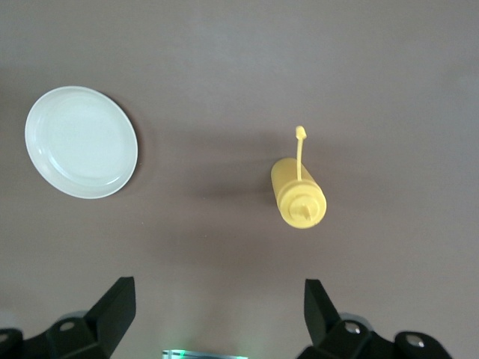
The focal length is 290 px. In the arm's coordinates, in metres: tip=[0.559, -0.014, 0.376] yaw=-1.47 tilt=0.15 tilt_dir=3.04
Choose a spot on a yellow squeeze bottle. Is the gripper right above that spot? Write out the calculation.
Yellow squeeze bottle: at (300, 197)
Going straight down, the gripper lands at: (239, 158)
Gap right in the picture ≈ 0.082 m
Gap up in the picture ≈ -0.019 m
Picture right, in the arm's axes = (cos(yaw), sin(yaw)) = (cos(-1.47), sin(-1.47)) = (0.101, -0.995)
Picture up, in the arm's axes = (-sin(yaw), cos(yaw)) = (0.995, 0.101)
Move = gap right * picture right + gap up * picture up = 0.082 * (0.101, -0.995) + (-0.019) * (0.995, 0.101) = (-0.011, -0.084) m
Goal = tip + move = (0.559, -0.014) + (-0.011, -0.084) = (0.548, -0.098) m
Distance to move = sqrt((-0.011)^2 + (-0.084)^2) = 0.085 m
Lined up (within 0.02 m)? 0.085 >= 0.02, so no
